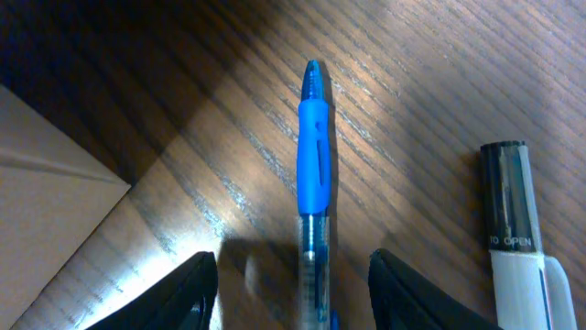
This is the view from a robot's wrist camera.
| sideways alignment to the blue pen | right 8 millimeters |
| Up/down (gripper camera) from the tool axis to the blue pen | up |
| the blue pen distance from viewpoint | 101 millimeters |
